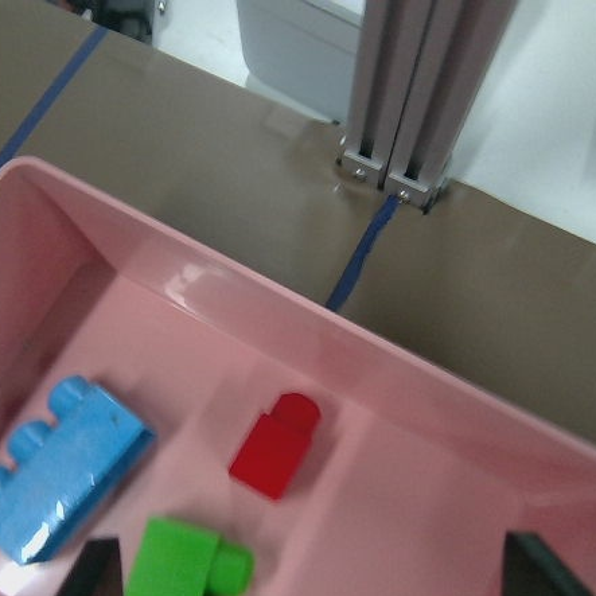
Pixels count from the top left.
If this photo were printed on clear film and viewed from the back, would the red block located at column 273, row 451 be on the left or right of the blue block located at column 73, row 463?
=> left
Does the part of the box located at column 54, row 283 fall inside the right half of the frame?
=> no
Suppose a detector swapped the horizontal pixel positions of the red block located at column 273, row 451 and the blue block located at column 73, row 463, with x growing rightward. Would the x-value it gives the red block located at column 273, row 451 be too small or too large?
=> too small
